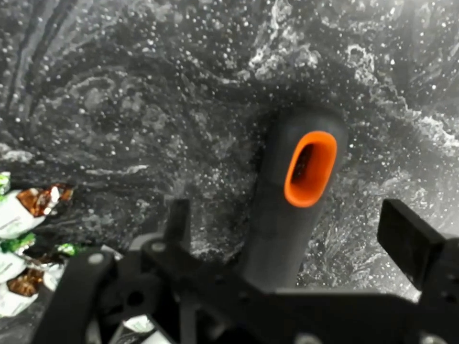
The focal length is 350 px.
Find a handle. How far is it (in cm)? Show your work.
Location: (278, 224)
Endpoints: (256, 185), (321, 209)
Size in the image = sqrt((321 - 256)^2 + (209 - 185)^2) = 69 px
Physical size ≈ 3.2 cm
Depth = focal length * physical size / size in the image = 350 * 3.2 / 69 = 16.2 cm
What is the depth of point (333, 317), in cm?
8.6
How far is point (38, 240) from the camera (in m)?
0.18
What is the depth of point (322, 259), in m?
0.21
